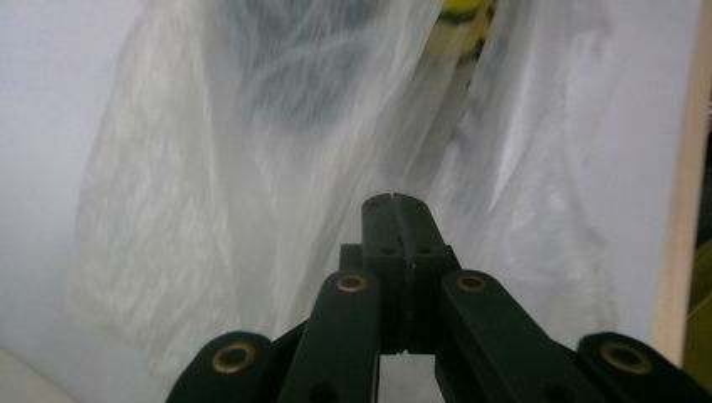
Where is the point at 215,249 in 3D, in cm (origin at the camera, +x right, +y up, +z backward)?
(-5.7, -1.9, -14.8)

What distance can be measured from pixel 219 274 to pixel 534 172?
0.456 ft

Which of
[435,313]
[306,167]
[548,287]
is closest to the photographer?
[435,313]

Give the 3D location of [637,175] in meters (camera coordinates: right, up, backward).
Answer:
(0.125, 0.012, -0.161)

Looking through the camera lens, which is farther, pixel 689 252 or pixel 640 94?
pixel 640 94

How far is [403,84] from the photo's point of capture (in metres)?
0.165

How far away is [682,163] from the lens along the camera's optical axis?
166 millimetres

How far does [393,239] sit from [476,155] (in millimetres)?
91

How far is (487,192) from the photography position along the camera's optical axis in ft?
0.500

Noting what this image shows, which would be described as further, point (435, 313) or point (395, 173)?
point (395, 173)

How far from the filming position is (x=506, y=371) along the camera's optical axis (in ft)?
0.165

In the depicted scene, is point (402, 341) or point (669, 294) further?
point (669, 294)

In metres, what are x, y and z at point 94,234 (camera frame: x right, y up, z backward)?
(-0.104, -0.013, -0.143)

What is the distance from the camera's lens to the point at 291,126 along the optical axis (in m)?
0.169

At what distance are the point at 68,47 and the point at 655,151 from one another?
0.292m

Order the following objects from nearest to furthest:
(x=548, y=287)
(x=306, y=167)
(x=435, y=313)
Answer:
(x=435, y=313) < (x=548, y=287) < (x=306, y=167)

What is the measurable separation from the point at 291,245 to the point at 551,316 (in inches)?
3.99

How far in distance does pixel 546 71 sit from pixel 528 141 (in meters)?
0.046

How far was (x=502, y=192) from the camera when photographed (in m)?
0.153

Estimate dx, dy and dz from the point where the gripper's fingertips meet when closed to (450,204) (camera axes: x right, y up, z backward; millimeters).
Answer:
(29, 7, -34)

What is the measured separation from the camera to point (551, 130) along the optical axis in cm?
17.1

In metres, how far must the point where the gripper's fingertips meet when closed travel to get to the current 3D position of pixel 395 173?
0.044

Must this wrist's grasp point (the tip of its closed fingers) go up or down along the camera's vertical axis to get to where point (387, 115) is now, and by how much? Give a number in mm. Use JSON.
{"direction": "up", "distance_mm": 46}

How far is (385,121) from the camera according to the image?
16.0cm

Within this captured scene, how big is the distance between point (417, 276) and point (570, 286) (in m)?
0.088

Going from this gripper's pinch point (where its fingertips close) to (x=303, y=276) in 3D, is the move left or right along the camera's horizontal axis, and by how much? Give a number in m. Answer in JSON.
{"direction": "left", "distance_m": 0.030}

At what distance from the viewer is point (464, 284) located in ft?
0.240
